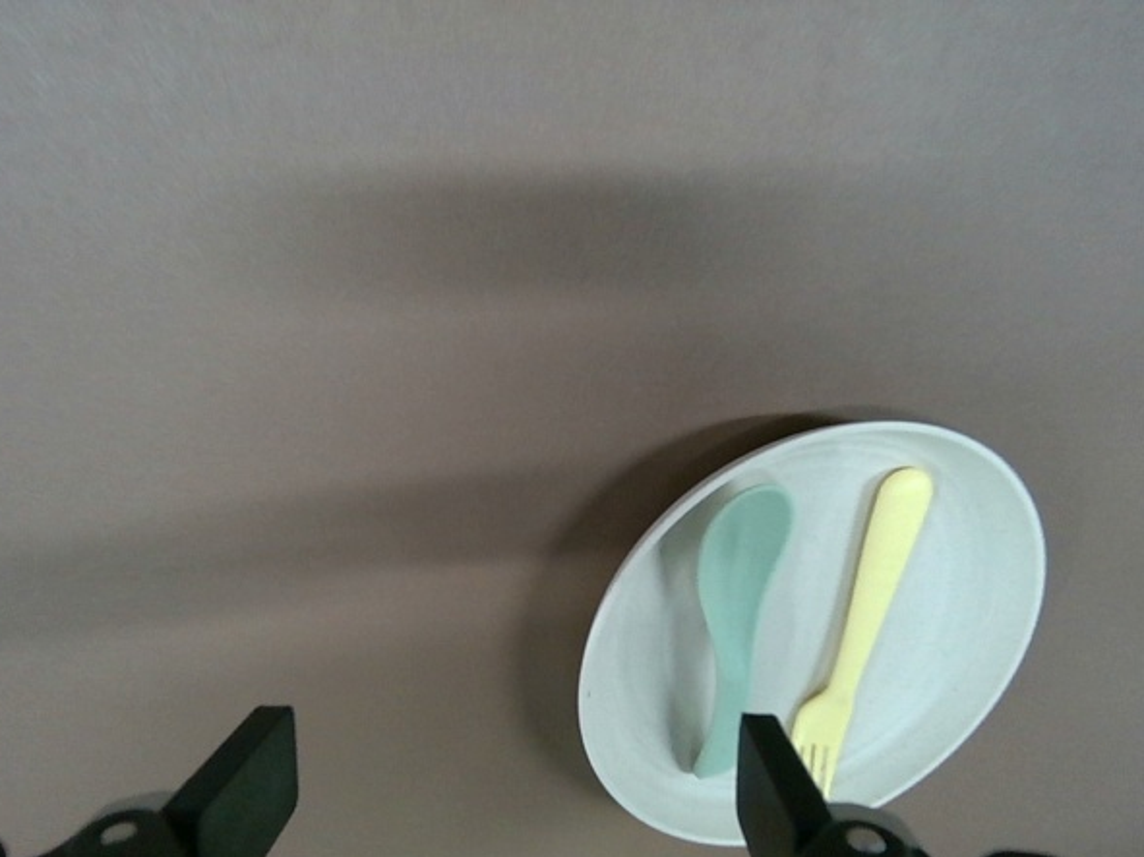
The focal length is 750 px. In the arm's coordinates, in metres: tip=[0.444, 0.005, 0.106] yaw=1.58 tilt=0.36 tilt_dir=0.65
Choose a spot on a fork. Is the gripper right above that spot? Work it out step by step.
Fork: pixel (904, 492)
Spot straight below the gripper: (467, 538)
Gap right in the image ≈ 0.168 m
Gap up in the image ≈ 0.003 m
Image right, in the arm's axes = (cos(yaw), sin(yaw)) = (cos(1.58), sin(1.58)) = (-0.009, 1.000)
Image up, in the arm's axes = (-sin(yaw), cos(yaw)) = (-1.000, -0.009)
Move = gap right × image right + gap up × image up = 0.168 × (-0.009, 1.000) + 0.003 × (-1.000, -0.009) = (-0.005, 0.168) m
New position = tip + move = (0.444, 0.005) + (-0.005, 0.168) = (0.439, 0.173) m
Length of the move = √((-0.005)² + 0.168²) = 0.168 m
Lined up (within 0.02 m)? 0.168 ≥ 0.02, so no
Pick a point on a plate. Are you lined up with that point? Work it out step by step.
Plate: pixel (953, 643)
Spot straight below the gripper: (467, 538)
Gap right in the image ≈ 0.209 m
Gap up in the image ≈ -0.076 m
Image right, in the arm's axes = (cos(yaw), sin(yaw)) = (cos(1.58), sin(1.58)) = (-0.009, 1.000)
Image up, in the arm's axes = (-sin(yaw), cos(yaw)) = (-1.000, -0.009)
Move = gap right × image right + gap up × image up = 0.209 × (-0.009, 1.000) + (-0.076) × (-1.000, -0.009) = (0.074, 0.210) m
New position = tip + move = (0.444, 0.005) + (0.074, 0.210) = (0.518, 0.215) m
Length of the move = √(0.074² + 0.210²) = 0.223 m
Lined up (within 0.02 m)? 0.223 ≥ 0.02, so no
